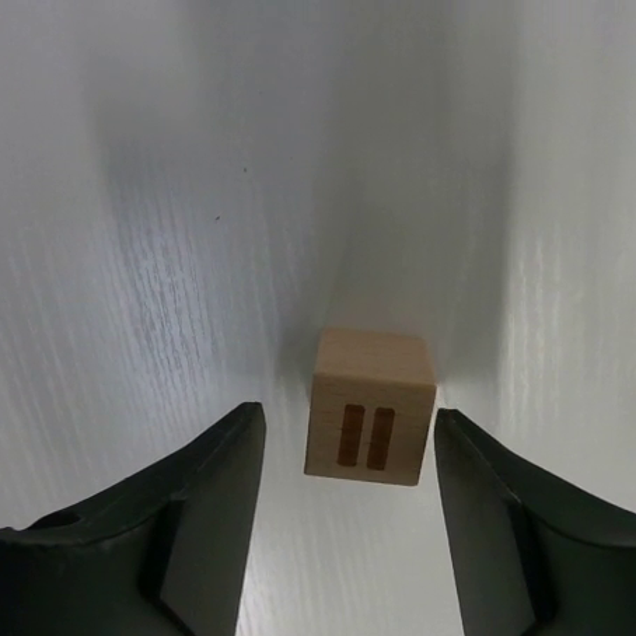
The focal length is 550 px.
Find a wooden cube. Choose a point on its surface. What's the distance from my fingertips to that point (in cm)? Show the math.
Where the fingertips would meet: pixel (344, 423), depth ≈ 14.9 cm
Wooden cube: pixel (374, 378), depth ≈ 13.0 cm
Ahead = object depth − fingertip depth = 13.0 − 14.9 = -1.9 cm
Right of the fingertips ≈ 0.7 cm
Down from the fingertips ≈ -1.3 cm
Distance = √(ahead² + right² + down²) = √((-1.9)² + 0.7² + (-1.3)²) = 2.4 cm
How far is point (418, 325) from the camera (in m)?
0.155
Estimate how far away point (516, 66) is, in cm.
12.9
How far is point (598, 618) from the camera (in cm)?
5.5
